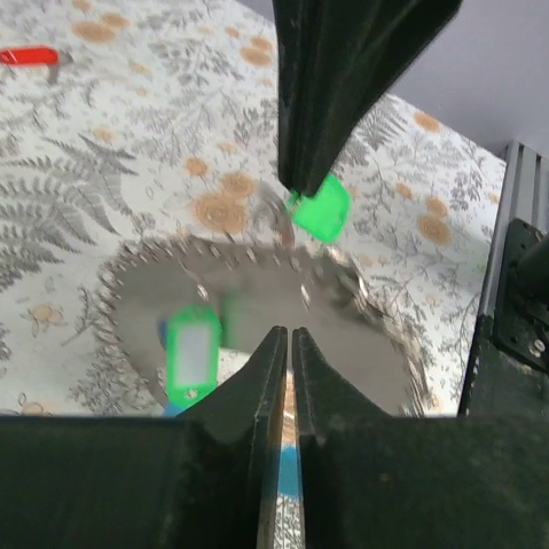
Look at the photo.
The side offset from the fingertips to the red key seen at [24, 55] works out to 9.4 inches to the left.
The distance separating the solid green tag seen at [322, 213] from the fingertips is 1.7 inches.
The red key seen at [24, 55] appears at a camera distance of 15.5 inches.
